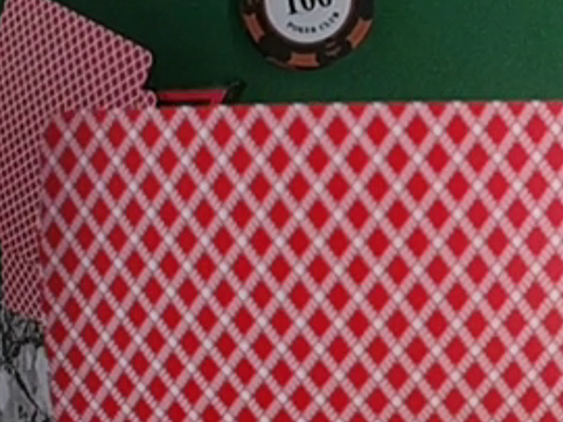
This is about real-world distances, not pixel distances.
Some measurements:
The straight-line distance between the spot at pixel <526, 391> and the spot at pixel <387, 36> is 0.16 m.
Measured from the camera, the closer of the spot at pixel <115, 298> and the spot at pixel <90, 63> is the spot at pixel <115, 298>.
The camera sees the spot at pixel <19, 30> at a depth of 0.22 m.
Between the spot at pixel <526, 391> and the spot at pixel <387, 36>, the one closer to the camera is the spot at pixel <526, 391>.
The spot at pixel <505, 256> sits 0.06 m from the camera.
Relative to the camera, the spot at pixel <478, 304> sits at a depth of 0.07 m.
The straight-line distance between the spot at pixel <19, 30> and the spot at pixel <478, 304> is 0.20 m.
